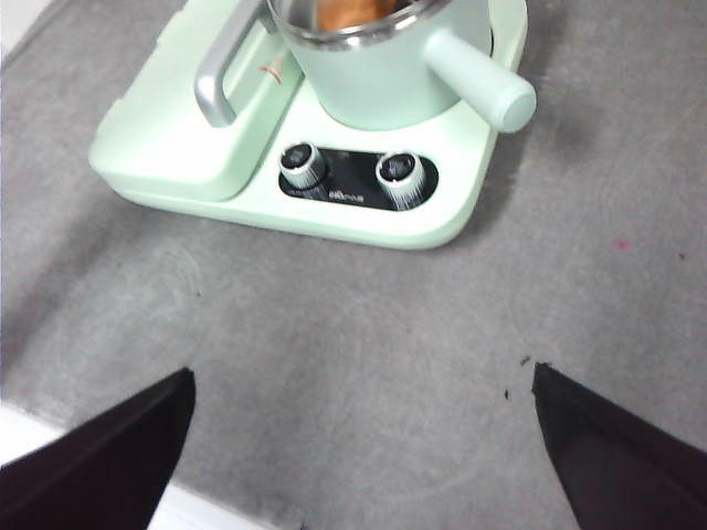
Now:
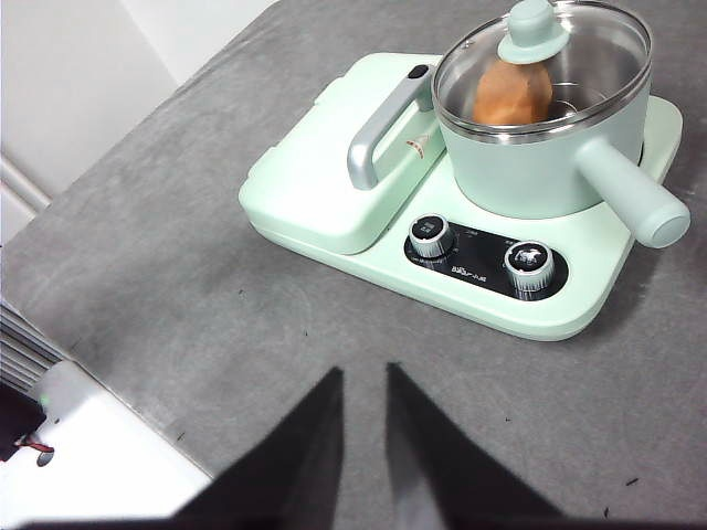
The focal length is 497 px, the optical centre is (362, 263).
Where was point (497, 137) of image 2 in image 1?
[346, 43]
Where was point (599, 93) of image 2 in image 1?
out of view
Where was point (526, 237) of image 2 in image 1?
[394, 149]
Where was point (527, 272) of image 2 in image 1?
[399, 182]
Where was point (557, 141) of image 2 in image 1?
[404, 38]
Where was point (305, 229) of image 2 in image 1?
[168, 182]
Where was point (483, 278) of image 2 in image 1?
[360, 198]
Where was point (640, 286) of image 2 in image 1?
[509, 178]
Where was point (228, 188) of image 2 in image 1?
[84, 157]
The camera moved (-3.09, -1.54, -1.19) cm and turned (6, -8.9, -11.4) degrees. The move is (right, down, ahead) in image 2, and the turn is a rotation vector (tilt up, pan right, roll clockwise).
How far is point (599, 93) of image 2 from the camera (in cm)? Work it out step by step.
Same point in image 1: out of view, so can't triangulate
Depth by eye ~ 38.1 cm
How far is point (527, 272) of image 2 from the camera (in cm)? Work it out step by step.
Same point in image 1: (399, 182)
Lens distortion: small
Without the rotation = (399, 182) rotated by (-6, 8.9, 11.4) degrees = (487, 250)
Parallax in x = 487 - 527 = -40 px
Pixels from centre = 487 - 362 = 125 px
Depth = (focal length * move right - pixels from centre * move ahead) / parallax = (497 * (-3.09) - 125 * (-1.19)) / (-40) = (-1535.73 - (-148.75)) / (-40) = -1386.98 / (-40) = 34.7 cm
